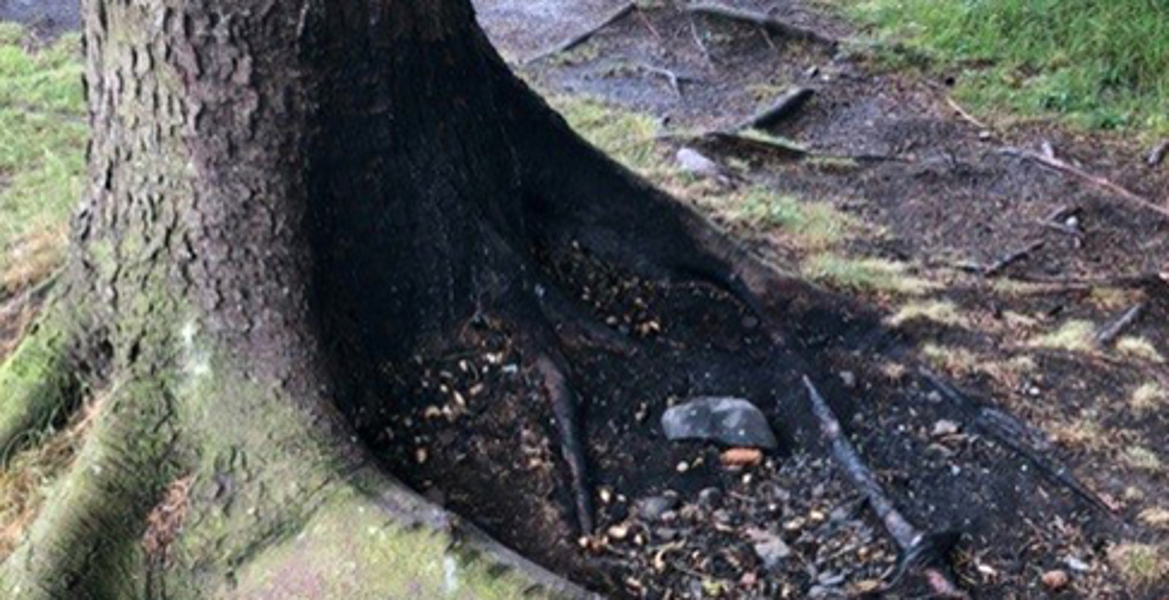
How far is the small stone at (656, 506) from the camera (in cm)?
324.0
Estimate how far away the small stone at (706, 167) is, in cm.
612.9
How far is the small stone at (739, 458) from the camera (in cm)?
338.7
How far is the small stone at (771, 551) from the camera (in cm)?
318.8
